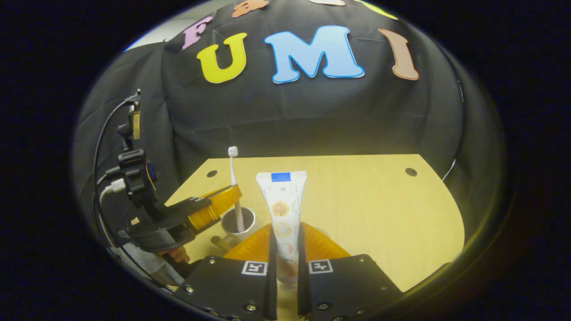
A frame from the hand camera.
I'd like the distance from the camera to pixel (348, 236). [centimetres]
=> About 27.2 centimetres.
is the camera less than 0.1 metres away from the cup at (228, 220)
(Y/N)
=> N.
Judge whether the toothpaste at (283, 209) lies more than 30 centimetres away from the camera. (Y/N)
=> N.
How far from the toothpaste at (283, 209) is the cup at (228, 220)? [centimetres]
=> About 21.2 centimetres.
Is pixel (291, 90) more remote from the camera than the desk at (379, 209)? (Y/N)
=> Y.
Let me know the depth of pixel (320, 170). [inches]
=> About 20.5 inches.
